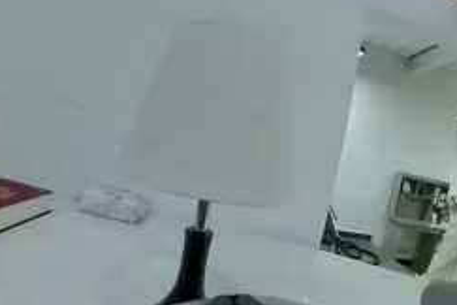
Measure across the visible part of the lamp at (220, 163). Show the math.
Actual span ≈ 17.2 cm
Opposite edges: (117, 163), (290, 163)
Apparent span = 290 − 117 = 173 px
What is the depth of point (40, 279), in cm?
36.0
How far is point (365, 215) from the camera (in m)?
3.463
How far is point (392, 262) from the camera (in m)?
3.040
